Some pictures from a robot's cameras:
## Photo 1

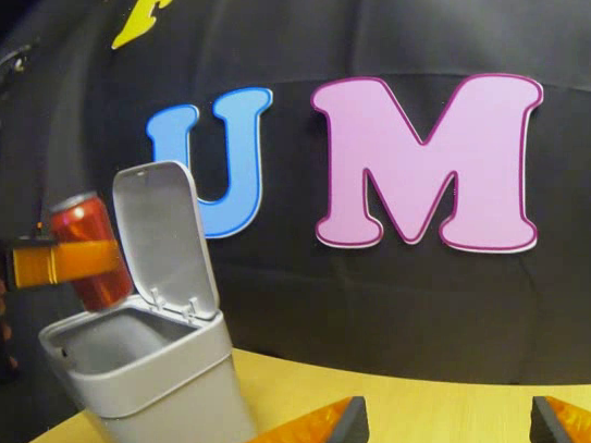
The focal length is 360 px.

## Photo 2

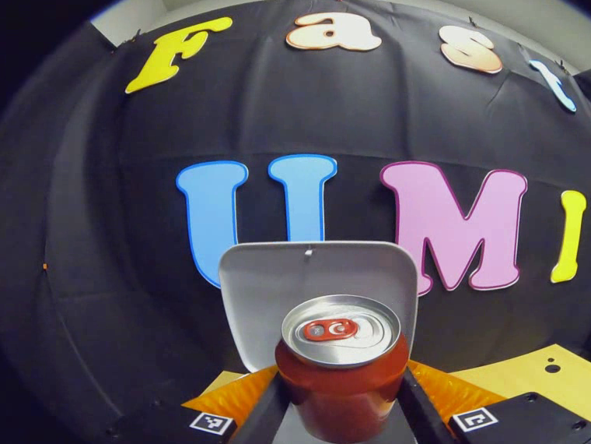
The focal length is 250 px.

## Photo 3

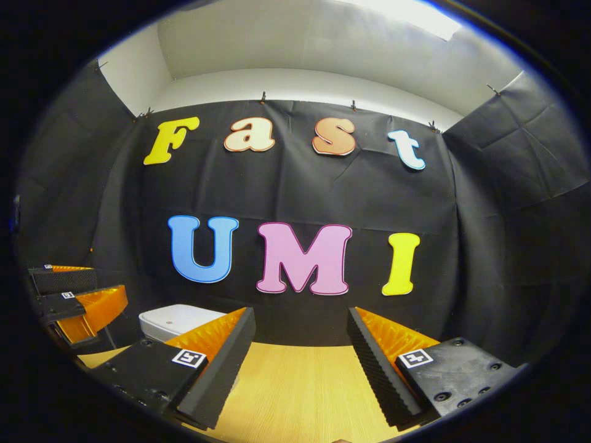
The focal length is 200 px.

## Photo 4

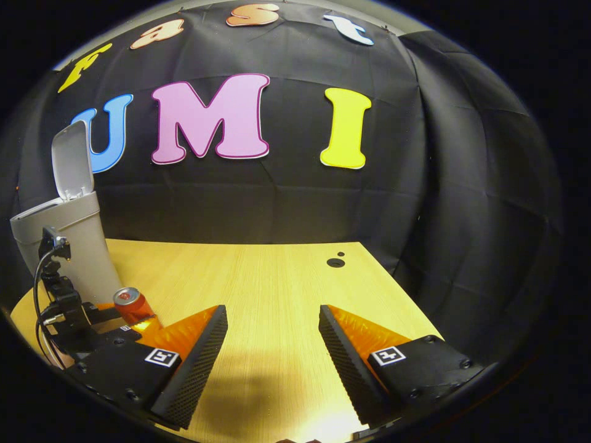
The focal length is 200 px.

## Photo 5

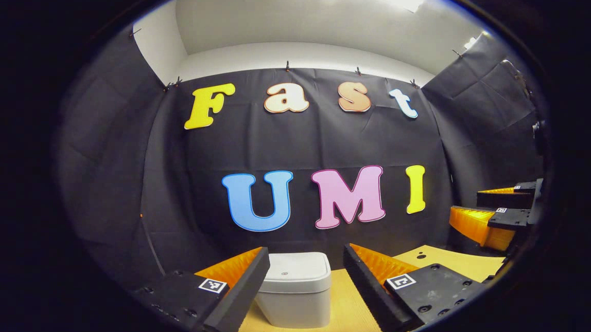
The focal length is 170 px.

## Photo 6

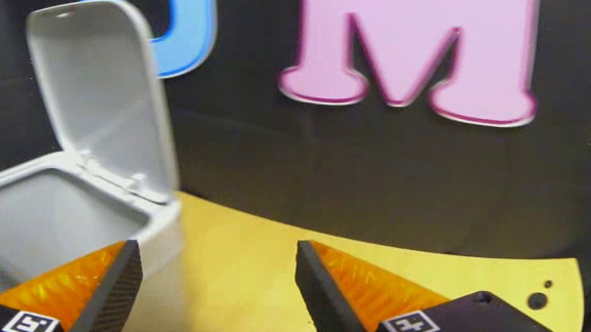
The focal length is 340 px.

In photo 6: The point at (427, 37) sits 354 mm from the camera.
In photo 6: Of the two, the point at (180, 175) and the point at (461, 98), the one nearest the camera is the point at (461, 98).
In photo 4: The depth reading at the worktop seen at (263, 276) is 509 mm.
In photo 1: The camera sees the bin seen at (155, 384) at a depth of 279 mm.
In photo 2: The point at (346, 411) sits 81 mm from the camera.
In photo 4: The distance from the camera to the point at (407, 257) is 814 mm.
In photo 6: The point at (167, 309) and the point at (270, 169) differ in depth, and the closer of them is the point at (167, 309).
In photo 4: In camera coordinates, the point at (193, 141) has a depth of 459 mm.
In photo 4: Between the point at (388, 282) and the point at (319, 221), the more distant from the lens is the point at (319, 221).
